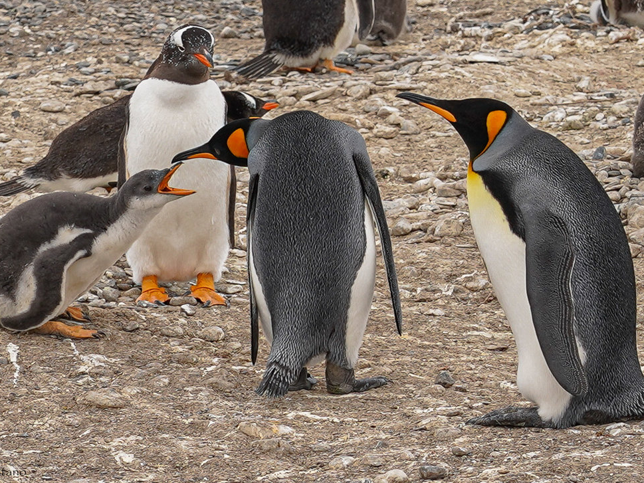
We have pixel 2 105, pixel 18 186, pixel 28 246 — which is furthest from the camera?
pixel 2 105

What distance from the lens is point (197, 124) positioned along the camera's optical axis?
31.0 feet

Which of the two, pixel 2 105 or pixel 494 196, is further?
pixel 2 105

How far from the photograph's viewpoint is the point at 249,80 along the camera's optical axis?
57.4 feet

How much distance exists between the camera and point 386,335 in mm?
9103

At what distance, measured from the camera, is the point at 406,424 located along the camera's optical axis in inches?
261

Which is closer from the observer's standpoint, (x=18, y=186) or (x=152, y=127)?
(x=152, y=127)

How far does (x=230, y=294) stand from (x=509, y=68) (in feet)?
23.6

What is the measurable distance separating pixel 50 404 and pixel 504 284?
5.44 feet

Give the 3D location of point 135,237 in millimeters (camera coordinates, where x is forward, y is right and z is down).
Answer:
(8363, -752, -16)

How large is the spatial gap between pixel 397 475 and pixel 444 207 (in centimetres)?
682

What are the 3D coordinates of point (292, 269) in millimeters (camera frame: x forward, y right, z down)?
(7218, -102, 97)

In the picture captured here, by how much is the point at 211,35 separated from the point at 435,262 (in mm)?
1845

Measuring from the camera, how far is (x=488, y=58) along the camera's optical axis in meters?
17.4

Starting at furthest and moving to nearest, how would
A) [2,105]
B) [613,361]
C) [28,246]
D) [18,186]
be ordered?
[2,105] → [18,186] → [28,246] → [613,361]

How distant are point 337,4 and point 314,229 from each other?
10.7 meters

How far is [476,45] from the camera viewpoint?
1938 cm

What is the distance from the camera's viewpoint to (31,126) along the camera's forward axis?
15.7 meters

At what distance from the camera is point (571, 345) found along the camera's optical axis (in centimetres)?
596

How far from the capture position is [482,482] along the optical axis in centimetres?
539

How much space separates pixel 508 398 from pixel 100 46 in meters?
13.2

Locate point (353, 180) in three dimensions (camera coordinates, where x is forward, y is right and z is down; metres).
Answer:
(7.48, 0.11, -0.22)

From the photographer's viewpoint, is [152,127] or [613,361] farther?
[152,127]
